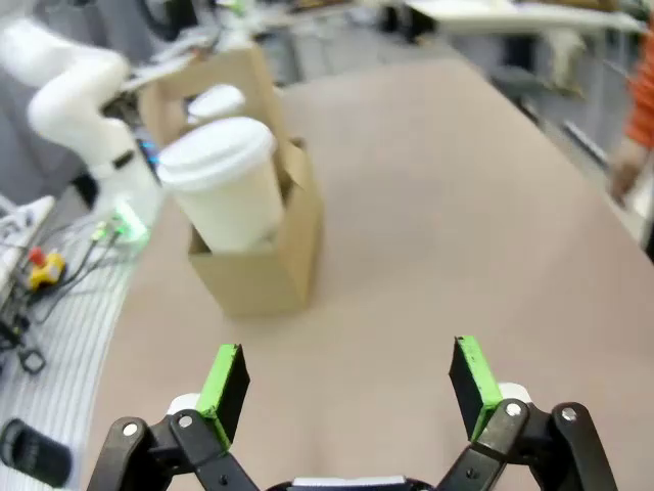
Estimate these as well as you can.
Q1. Is the carrier near 262,275 farther from the camera than pixel 45,279, or is it the other way around? Use a full sentence.
A1. When the carrier near 262,275 and pixel 45,279 are compared by camera distance, the farther is pixel 45,279.

Q2. is pixel 427,227 more distant from the lens than pixel 376,118
A2. no

Q3. Tell me the distance from the camera to pixel 334,462. Use a full sentence.
A3. Pixel 334,462 is at a depth of 24.6 centimeters.

